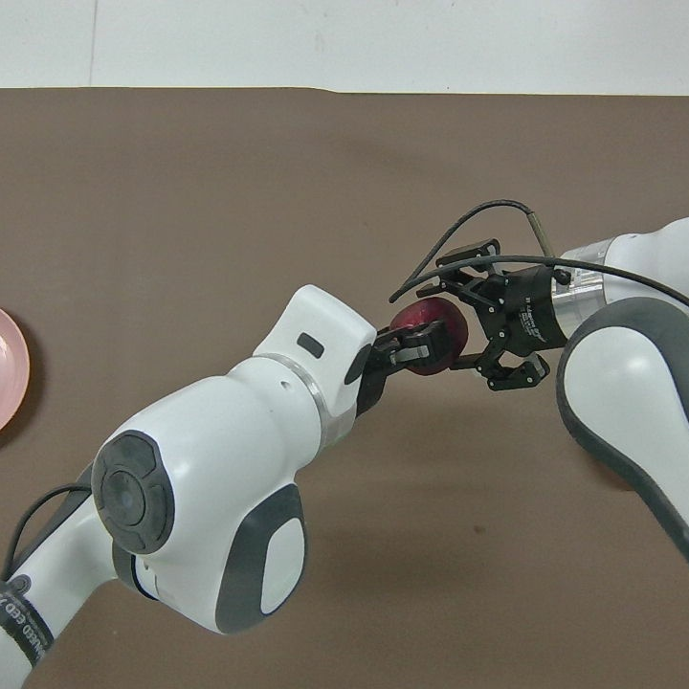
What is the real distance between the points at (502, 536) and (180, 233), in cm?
59.2
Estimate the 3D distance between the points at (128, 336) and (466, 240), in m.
0.477
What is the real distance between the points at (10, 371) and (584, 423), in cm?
75.6
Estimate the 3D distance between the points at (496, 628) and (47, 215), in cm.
80.8
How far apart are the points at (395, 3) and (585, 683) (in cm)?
96.7
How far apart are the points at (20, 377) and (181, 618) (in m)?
0.373
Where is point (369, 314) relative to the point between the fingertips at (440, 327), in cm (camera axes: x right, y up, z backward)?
-7.4, 2.3, -19.7
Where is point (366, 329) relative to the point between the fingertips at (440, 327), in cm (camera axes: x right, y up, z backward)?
-7.8, -0.7, 23.2
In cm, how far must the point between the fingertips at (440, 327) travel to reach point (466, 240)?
25.1
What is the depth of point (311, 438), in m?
0.458
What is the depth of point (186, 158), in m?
0.918
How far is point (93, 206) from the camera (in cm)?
89.6
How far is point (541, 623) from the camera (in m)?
0.834
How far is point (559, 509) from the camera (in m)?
0.854
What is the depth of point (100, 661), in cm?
81.7
